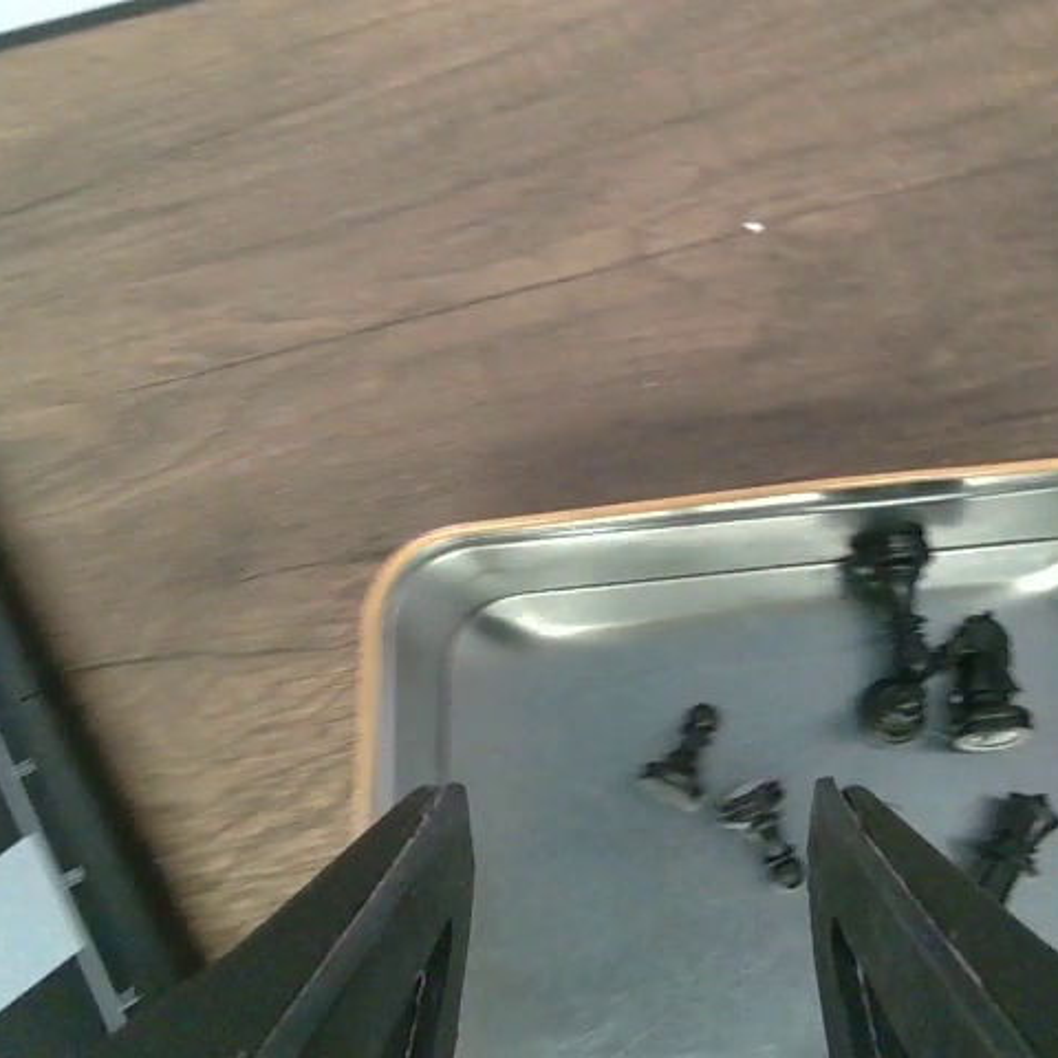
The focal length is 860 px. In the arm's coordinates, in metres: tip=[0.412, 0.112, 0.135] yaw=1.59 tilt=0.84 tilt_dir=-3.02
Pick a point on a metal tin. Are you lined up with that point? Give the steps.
Metal tin: at (397, 662)
Where the gripper would land if lowered vertically: (692, 864)
Offset right in the image: about -0.057 m
Offset up in the image: about 0.038 m
Image right, in the arm's axes = (cos(yaw), sin(yaw)) = (cos(1.59), sin(1.59)) = (-0.019, 1.000)
Image up, in the arm's axes = (-sin(yaw), cos(yaw)) = (-1.000, -0.019)
Move = offset right * image right + offset up * image up = -0.057 * (-0.019, 1.000) + 0.038 * (-1.000, -0.019) = (-0.037, -0.058) m
Goal = tip + move = (0.412, 0.112) + (-0.037, -0.058) = (0.375, 0.054) m
Length of the move = sqrt((-0.037)^2 + (-0.058)^2) = 0.069 m
Lined up (within 0.02 m)? 0.069 >= 0.02, so no
